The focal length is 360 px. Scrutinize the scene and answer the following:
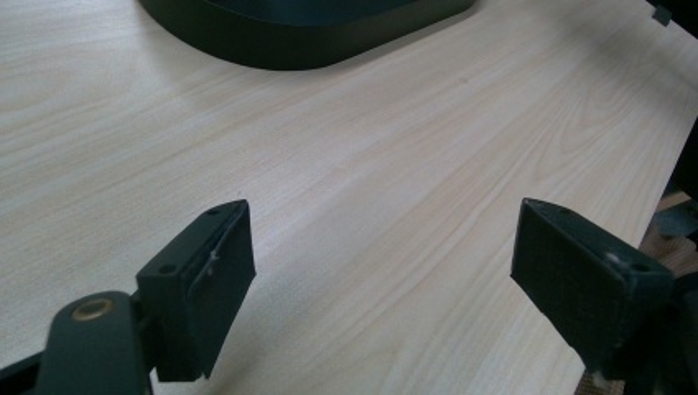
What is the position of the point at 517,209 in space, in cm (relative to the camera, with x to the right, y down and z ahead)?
(9.5, 0.7, 20.1)

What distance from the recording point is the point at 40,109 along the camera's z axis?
5.75 inches

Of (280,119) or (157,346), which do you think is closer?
(157,346)

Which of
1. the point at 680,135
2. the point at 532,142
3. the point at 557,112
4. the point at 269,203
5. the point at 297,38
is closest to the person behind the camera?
the point at 269,203

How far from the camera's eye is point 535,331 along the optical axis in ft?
0.544

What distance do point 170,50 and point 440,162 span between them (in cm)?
15.4

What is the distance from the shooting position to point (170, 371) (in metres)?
0.070

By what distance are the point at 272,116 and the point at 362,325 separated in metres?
0.109

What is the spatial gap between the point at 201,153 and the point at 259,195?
0.104 feet

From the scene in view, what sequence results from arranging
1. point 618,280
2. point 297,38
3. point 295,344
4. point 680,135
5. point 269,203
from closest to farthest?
point 618,280
point 295,344
point 269,203
point 297,38
point 680,135

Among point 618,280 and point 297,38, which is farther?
point 297,38

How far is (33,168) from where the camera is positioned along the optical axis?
5.29 inches

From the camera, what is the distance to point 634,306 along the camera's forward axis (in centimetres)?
6.4

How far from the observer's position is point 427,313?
0.155m

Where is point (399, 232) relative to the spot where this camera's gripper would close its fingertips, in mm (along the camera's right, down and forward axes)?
(14, 9, 57)

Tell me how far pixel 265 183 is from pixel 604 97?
294 mm

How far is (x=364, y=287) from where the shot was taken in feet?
0.498

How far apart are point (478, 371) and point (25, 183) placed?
0.627 feet

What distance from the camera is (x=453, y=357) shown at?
0.148 m

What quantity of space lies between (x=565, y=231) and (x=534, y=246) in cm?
1.1

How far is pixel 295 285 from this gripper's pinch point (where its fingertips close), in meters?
0.051

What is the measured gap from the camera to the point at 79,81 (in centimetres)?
15.7

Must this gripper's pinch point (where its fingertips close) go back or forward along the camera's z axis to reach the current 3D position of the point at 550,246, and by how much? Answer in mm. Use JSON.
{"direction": "back", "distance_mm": 30}

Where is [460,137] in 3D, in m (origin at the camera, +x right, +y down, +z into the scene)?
(0.067, -0.037, 0.216)

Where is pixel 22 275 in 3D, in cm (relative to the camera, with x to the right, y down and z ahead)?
(-10.8, 2.6, 11.8)

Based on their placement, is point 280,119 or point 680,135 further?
point 680,135

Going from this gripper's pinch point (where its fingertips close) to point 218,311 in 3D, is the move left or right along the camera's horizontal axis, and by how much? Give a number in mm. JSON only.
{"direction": "left", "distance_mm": 38}
